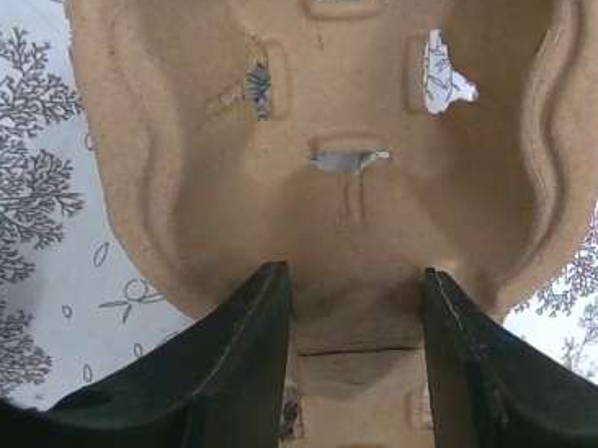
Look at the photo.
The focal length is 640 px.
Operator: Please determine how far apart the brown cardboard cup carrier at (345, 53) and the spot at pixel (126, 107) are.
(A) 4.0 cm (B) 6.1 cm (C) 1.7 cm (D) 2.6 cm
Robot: (B)
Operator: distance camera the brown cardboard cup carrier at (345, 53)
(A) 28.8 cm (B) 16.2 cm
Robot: (B)
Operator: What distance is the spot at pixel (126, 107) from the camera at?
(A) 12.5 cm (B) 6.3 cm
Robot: (A)
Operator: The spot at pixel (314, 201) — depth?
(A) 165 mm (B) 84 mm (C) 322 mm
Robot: (A)
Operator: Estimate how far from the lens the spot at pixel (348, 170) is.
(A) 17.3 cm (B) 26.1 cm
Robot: (A)
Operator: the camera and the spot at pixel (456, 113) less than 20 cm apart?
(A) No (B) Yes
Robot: (B)
